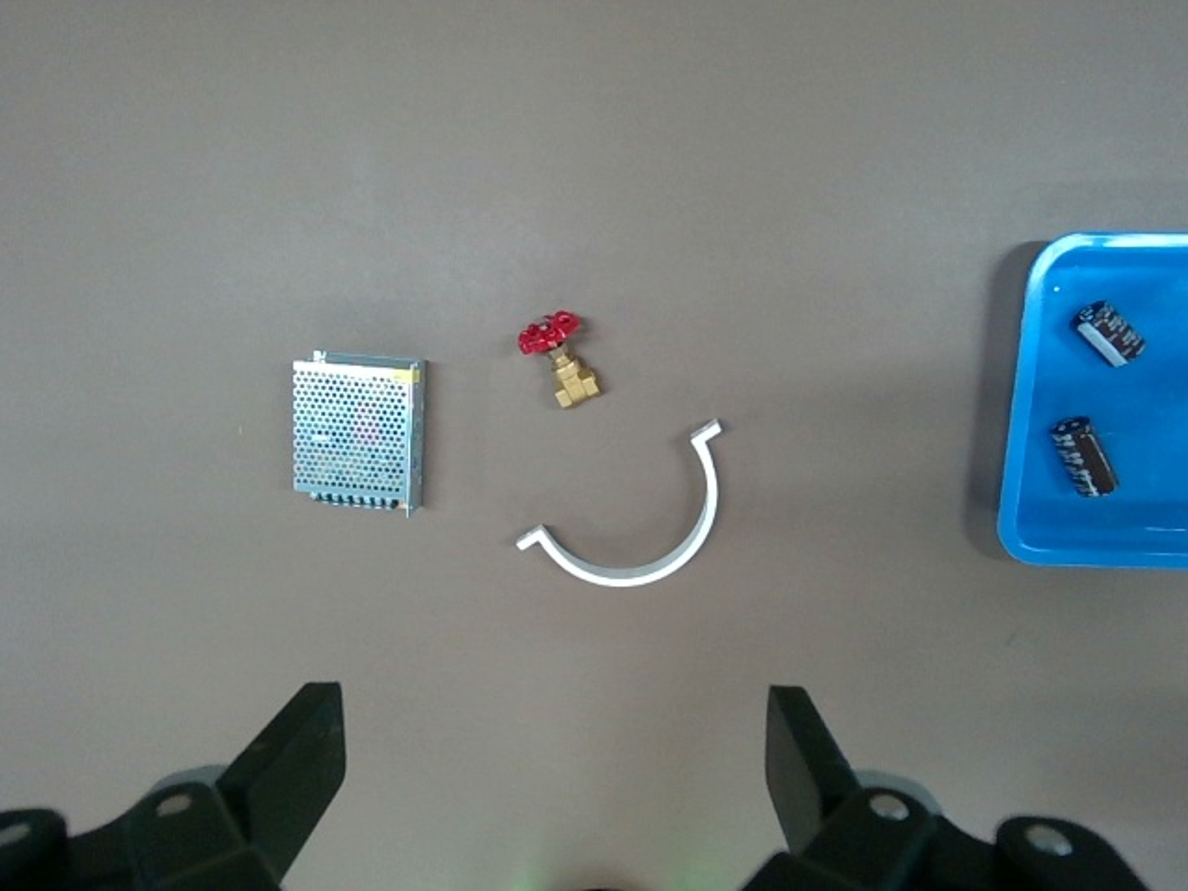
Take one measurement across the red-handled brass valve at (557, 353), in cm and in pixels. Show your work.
Real size ≈ 7.3 cm
Endpoints: (543, 318), (577, 403)
Apparent size = sqrt((577 - 543)^2 + (403 - 318)^2) = 92 px
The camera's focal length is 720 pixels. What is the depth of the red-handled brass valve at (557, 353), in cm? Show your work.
Depth = focal length * real size / apparent size = 720 * 7.3 / 92 = 57.1 cm
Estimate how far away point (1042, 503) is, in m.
0.606
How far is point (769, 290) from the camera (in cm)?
58.7
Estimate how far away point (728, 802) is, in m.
0.677
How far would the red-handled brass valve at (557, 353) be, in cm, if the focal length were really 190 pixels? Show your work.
Depth = focal length * real size / apparent size = 190 * 7.3 / 92 = 15.1 cm
